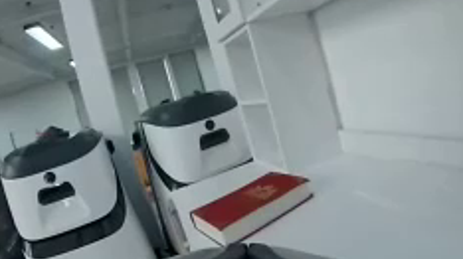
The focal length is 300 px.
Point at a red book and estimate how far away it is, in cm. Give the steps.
Location: (270, 196)
Edges: (202, 231), (307, 180)
Size in pixels = sqrt((307 - 202)^2 + (231 - 180)^2) = 117 px
Real size: about 28.1 cm
Distance from the camera = focal length * real size / size in pixels = 300 * 28.1 / 117 = 72.1 cm
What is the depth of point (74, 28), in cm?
190.7
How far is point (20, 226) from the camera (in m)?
1.10
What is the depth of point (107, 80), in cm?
197.7
